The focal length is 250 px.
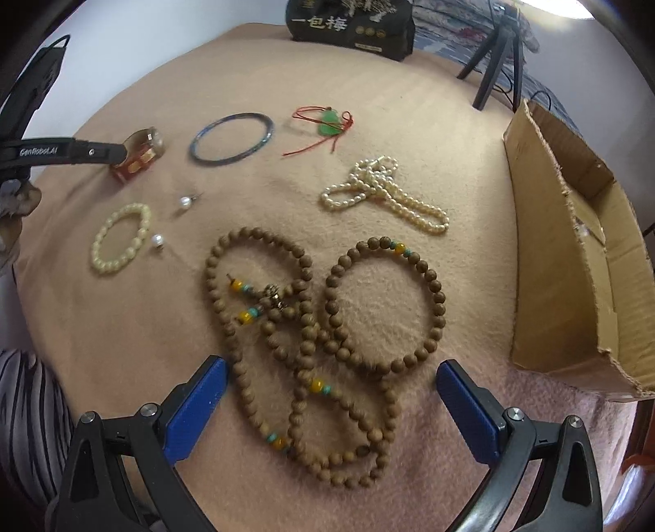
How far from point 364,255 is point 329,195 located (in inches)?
1.77

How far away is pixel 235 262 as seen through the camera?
0.127m

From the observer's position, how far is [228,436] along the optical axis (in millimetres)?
95

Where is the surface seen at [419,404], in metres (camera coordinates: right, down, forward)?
(0.043, 0.057, 0.105)

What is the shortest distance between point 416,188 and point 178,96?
1.012 feet

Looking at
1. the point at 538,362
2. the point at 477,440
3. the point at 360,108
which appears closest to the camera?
the point at 477,440

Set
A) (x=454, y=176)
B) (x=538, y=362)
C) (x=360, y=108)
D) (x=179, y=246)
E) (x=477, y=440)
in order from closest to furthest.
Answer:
1. (x=477, y=440)
2. (x=538, y=362)
3. (x=179, y=246)
4. (x=454, y=176)
5. (x=360, y=108)

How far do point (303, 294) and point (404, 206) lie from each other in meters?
0.082

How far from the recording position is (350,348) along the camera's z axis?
0.113 meters

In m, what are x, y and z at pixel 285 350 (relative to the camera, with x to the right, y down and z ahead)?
(-0.020, 0.030, 0.110)

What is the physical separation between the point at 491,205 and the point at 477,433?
15.8 centimetres

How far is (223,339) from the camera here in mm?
113

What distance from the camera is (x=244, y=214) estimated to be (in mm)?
139

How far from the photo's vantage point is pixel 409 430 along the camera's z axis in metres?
0.100

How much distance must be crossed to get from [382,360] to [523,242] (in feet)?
0.409

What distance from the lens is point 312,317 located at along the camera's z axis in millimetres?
113

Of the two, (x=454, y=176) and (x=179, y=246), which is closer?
(x=179, y=246)

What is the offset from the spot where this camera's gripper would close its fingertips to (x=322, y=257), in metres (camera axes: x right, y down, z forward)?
(-0.005, -0.050, 0.001)

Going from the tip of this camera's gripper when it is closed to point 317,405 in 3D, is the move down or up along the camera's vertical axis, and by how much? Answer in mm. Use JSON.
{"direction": "down", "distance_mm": 18}

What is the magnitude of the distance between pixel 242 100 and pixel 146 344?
9.34 inches

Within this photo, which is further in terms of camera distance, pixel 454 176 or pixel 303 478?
pixel 454 176

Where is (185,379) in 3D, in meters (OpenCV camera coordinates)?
(-0.072, 0.048, 0.104)

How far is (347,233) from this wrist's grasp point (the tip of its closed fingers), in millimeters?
65

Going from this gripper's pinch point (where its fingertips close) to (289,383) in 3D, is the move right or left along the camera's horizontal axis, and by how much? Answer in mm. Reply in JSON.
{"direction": "left", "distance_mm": 19}

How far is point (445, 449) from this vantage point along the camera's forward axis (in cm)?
9.5

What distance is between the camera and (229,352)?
0.356ft

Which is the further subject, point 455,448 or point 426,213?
point 426,213
